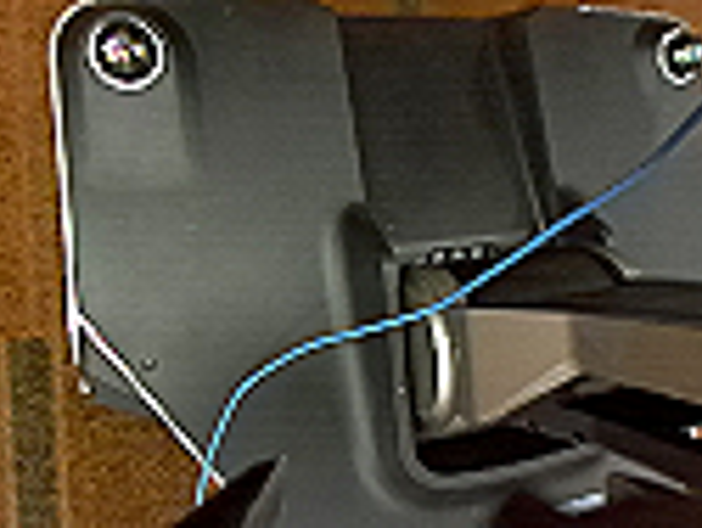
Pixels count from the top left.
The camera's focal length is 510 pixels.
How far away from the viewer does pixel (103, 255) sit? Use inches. ~14.9 inches
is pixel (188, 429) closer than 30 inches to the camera yes
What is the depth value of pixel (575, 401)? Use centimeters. ~28.0 centimeters
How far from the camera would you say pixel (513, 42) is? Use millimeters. ~503 millimeters
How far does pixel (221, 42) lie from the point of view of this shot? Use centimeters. ~41.3 centimeters
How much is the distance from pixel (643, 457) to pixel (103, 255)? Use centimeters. ~36.2 centimeters
